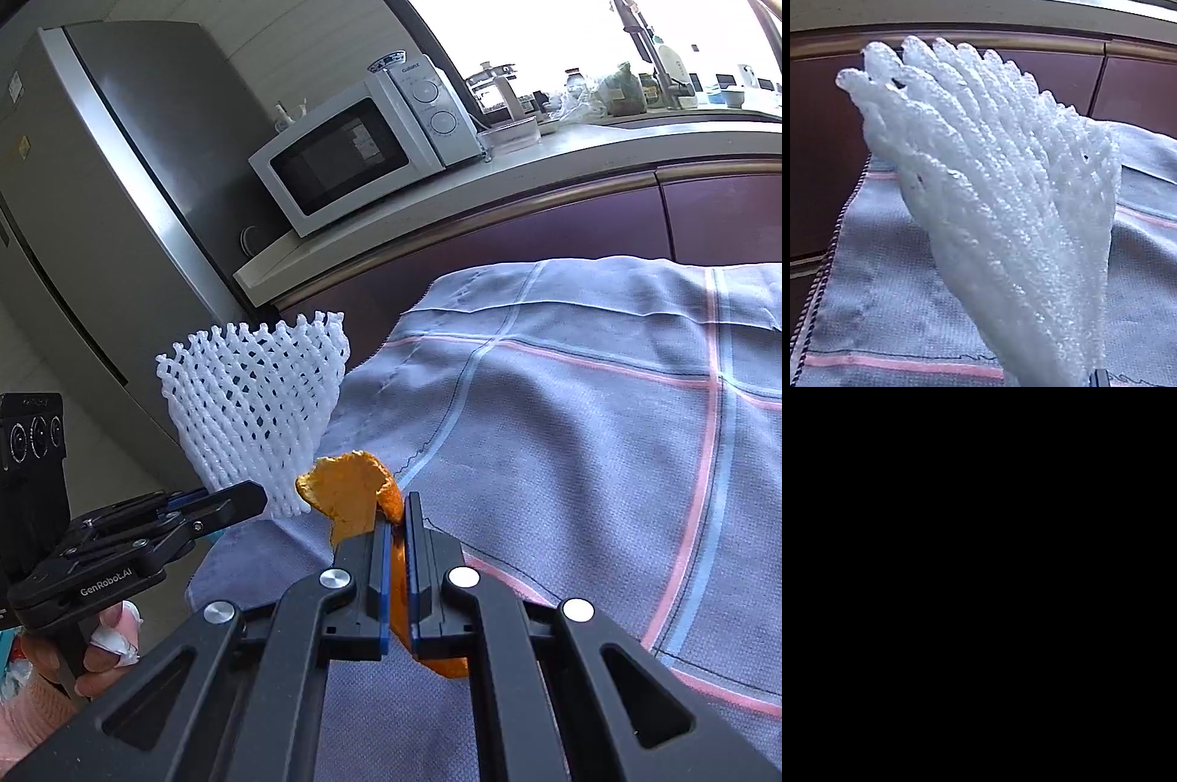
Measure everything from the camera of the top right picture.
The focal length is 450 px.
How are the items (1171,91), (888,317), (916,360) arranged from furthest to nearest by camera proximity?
(1171,91) → (888,317) → (916,360)

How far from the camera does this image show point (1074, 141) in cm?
14.5

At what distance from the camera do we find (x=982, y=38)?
553 mm

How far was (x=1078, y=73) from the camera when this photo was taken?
2.113 ft

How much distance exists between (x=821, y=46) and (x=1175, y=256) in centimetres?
42.8

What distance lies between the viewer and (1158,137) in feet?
1.287

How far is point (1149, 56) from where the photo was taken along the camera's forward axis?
67.3 cm

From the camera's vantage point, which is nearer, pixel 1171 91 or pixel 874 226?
pixel 874 226

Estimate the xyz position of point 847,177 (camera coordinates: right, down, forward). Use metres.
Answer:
(-0.181, -0.025, 0.582)

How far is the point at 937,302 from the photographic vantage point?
0.217 meters

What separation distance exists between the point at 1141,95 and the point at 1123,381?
62.3cm

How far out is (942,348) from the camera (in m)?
0.189

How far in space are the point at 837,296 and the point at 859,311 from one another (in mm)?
17

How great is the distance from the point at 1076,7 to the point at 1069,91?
13.4cm

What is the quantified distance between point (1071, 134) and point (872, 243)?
137 millimetres

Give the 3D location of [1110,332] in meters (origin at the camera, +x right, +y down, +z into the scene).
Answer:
(0.063, 0.069, 0.211)

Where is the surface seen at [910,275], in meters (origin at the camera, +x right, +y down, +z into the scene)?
(-0.038, 0.041, 0.228)

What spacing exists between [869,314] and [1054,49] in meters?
0.500

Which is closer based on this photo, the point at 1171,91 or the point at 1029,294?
the point at 1029,294

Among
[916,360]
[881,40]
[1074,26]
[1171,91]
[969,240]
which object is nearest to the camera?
[969,240]

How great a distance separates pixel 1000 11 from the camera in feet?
1.763

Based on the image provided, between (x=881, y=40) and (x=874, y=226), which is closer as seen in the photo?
(x=874, y=226)

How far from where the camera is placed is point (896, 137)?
0.084 metres
